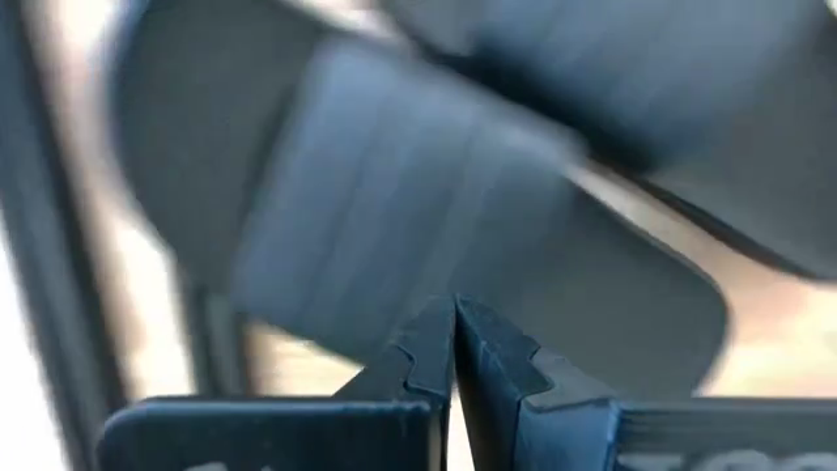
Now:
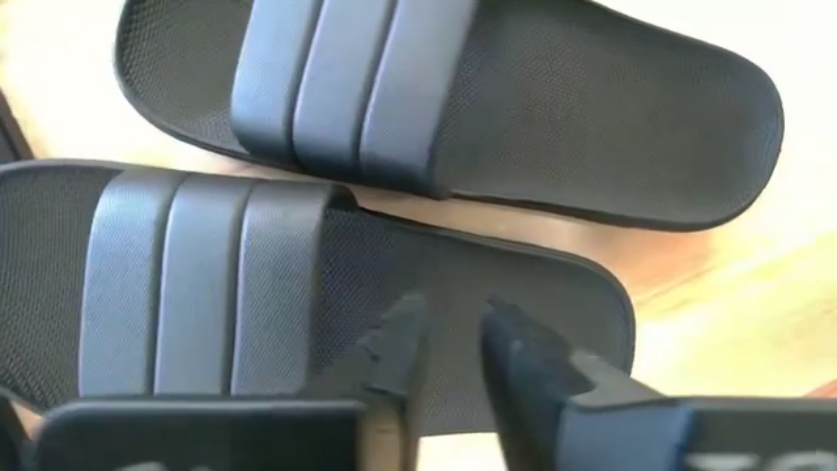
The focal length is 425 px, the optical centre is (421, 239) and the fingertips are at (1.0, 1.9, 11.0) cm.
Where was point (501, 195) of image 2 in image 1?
[679, 195]
